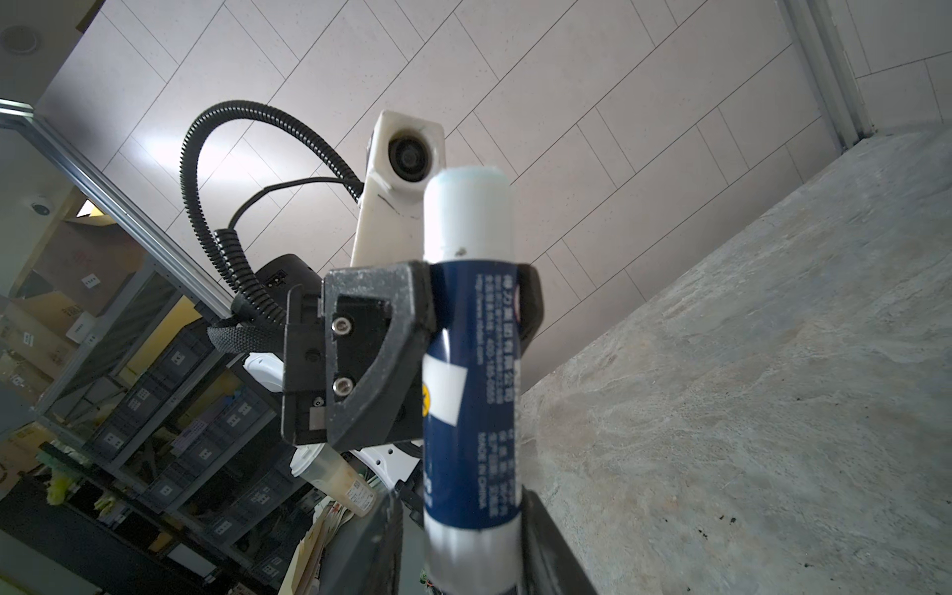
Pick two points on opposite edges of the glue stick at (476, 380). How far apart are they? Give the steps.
Real span ~ 2.3 cm
Edges: (423, 381), (518, 380)
Span in pixels = sqrt((518 - 423)**2 + (381 - 380)**2) = 95 px
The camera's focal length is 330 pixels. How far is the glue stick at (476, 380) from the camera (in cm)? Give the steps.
Distance from the camera = focal length * real span / span in pixels = 330 * 2.3 / 95 = 8.0 cm
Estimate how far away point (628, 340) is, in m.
0.55
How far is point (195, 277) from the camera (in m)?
0.66
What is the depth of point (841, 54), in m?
0.50
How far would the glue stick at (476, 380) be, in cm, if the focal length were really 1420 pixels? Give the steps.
Distance from the camera = focal length * real span / span in pixels = 1420 * 2.3 / 95 = 34.4 cm
